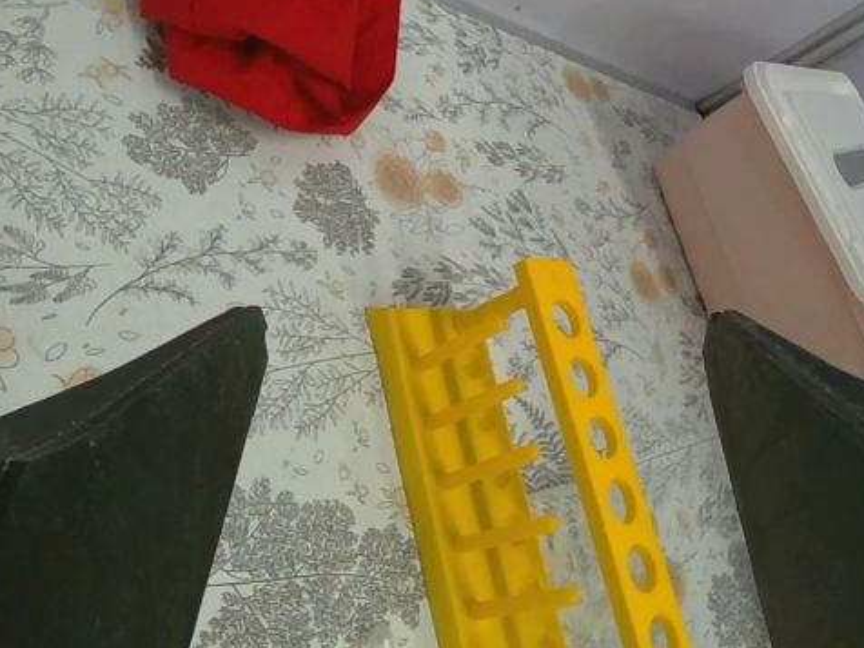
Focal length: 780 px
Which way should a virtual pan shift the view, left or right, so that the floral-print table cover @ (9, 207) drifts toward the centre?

left

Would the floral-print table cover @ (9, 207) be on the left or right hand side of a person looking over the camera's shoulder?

left

